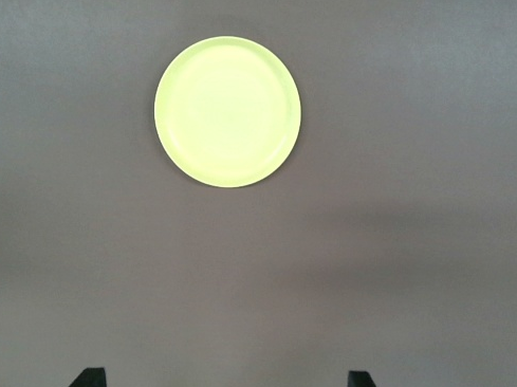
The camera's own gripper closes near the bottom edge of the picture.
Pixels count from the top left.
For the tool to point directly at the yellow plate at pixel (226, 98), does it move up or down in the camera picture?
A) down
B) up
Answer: B)
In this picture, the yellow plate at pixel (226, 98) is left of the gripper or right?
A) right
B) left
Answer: B)
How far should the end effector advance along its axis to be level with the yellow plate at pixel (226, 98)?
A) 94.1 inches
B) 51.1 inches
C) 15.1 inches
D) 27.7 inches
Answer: C)
